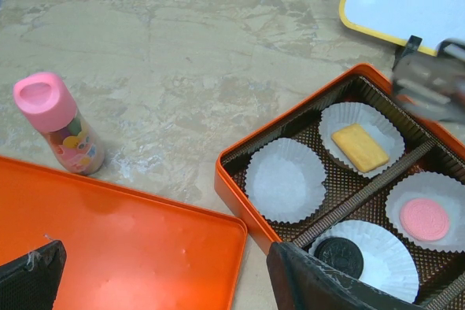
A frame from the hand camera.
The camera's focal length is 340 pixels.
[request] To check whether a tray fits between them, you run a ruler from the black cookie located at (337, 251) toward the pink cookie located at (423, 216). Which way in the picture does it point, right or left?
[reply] right
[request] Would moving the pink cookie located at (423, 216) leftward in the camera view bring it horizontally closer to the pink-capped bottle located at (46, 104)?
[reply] yes
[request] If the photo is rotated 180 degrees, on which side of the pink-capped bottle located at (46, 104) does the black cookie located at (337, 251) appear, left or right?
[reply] left
